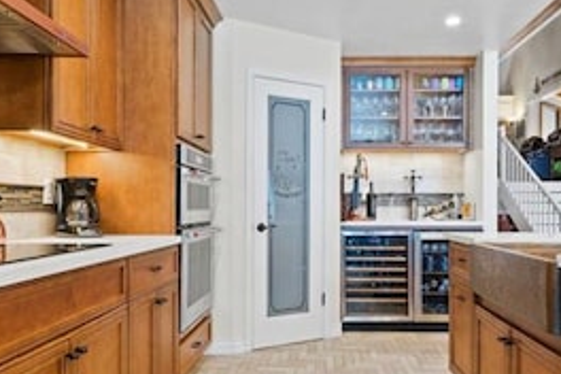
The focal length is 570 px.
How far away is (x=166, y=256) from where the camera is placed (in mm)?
3041

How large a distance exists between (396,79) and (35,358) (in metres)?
4.74

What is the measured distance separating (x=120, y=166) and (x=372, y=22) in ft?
7.63

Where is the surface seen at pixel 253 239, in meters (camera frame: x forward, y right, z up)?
(4.39, -0.19, -0.42)

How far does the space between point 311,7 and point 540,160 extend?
184 inches

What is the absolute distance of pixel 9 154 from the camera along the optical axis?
276 centimetres

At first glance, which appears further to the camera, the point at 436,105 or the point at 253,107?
the point at 436,105

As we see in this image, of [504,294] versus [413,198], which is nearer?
[504,294]

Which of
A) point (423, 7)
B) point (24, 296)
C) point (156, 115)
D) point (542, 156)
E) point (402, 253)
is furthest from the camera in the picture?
point (542, 156)

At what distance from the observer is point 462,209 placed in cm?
564

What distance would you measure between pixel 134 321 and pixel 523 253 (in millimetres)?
1632

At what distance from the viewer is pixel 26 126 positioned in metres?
2.53

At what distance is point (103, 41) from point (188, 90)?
24.1 inches

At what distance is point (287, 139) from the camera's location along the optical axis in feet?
15.4

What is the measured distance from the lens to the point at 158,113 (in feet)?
11.1

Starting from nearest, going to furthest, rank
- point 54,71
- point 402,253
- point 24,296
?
point 24,296
point 54,71
point 402,253

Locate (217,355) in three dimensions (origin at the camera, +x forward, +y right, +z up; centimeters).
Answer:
(413, -45, -125)

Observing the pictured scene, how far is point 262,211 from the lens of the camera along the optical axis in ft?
14.6

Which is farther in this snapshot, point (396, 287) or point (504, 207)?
point (504, 207)

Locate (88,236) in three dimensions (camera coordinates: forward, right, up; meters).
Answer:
(3.03, -0.99, -0.27)

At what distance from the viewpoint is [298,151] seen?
186 inches

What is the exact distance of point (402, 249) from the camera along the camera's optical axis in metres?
5.16

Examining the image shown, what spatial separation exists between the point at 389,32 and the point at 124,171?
8.46ft
